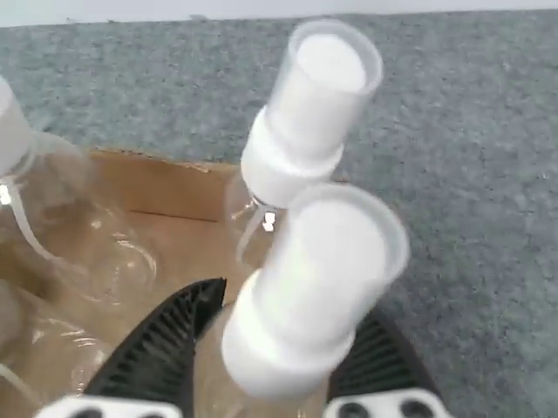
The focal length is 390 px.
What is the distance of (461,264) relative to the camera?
0.888 feet

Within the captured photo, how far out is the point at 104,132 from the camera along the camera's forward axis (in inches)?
13.31

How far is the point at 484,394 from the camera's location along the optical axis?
0.737 ft

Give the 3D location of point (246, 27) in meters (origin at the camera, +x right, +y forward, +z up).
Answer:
(-0.044, 0.429, 0.199)

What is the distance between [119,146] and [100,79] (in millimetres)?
97

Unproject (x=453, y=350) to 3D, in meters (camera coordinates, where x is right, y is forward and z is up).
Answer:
(0.100, 0.237, -0.085)

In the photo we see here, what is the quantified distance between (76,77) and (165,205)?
0.660 ft

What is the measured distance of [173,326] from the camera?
0.105m

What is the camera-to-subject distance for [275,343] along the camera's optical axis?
92 millimetres

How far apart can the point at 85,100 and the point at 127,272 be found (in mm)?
194

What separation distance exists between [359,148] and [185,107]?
0.536 feet

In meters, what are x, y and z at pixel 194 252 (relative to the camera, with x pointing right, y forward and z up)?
(-0.064, 0.273, -0.029)

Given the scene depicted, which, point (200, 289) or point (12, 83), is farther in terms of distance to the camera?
point (12, 83)

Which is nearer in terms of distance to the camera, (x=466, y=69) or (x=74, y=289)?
(x=74, y=289)

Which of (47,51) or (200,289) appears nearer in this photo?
(200,289)

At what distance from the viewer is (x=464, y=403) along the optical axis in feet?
0.728

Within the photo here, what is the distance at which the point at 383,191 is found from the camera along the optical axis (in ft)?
1.003

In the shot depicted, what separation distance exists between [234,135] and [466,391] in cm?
25.5

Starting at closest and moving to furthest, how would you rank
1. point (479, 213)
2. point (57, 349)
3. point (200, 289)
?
point (200, 289), point (57, 349), point (479, 213)

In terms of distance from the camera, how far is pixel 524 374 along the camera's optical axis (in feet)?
0.758

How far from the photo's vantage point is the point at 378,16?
1.396 feet

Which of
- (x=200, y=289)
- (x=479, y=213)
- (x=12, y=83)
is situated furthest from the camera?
(x=12, y=83)

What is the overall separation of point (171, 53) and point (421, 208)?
29.5 centimetres
